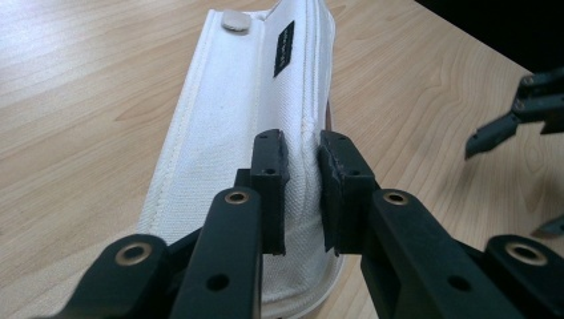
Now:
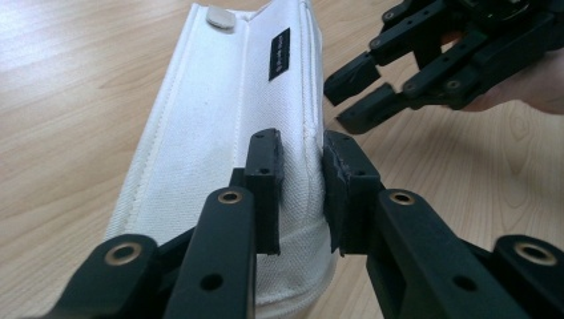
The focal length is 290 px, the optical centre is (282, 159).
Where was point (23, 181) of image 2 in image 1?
[40, 231]
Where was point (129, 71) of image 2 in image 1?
[145, 100]
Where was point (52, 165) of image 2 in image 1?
[69, 212]
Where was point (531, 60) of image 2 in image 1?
moved
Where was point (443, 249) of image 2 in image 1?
on the gripper
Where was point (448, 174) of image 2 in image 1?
[466, 213]
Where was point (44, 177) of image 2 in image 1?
[62, 226]
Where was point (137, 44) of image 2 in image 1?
[152, 68]
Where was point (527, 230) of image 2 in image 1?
hidden
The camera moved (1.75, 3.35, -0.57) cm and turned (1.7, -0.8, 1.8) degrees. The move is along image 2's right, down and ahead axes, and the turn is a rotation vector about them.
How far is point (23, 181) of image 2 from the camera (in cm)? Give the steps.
In image 1: (40, 231)
Lens distortion: small
Without the rotation = (40, 231) rotated by (-1.7, 0.8, -1.8) degrees = (47, 247)
Shift in y = 247 - 181 = 66 px
Pixels from centre = 247 - 159 = 88 px
Depth = (focal length * move down - pixels from centre * move ahead) / shift = (290 * 3.35 - 88 * (-0.57)) / 66 = (971.5 - (-50.16)) / 66 = 1021.66 / 66 = 15.5 cm
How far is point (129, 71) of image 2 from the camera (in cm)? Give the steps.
In image 1: (145, 100)
Lens distortion: small
Without the rotation = (145, 100) rotated by (-1.7, 0.8, -1.8) degrees = (149, 113)
Shift in y = 113 - 71 = 42 px
Pixels from centre = 113 - 159 = -46 px
Depth = (focal length * move down - pixels from centre * move ahead) / shift = (290 * 3.35 - (-46) * (-0.57)) / 42 = (971.5 - 26.22) / 42 = 945.28 / 42 = 22.5 cm
